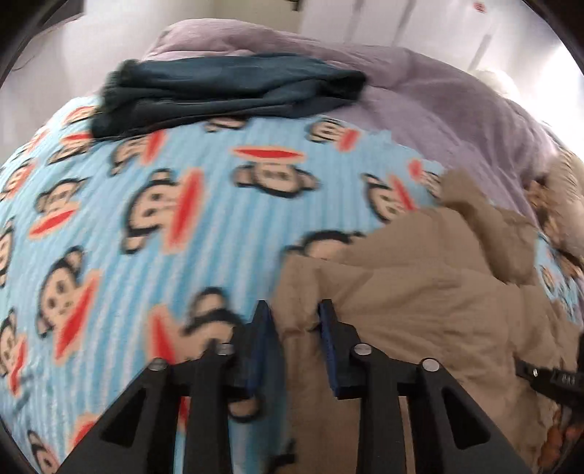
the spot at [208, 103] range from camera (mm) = 238
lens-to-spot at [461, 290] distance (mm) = 133
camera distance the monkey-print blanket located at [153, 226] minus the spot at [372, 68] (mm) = -302
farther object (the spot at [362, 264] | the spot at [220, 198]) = spot at [220, 198]
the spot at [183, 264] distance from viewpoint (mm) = 152
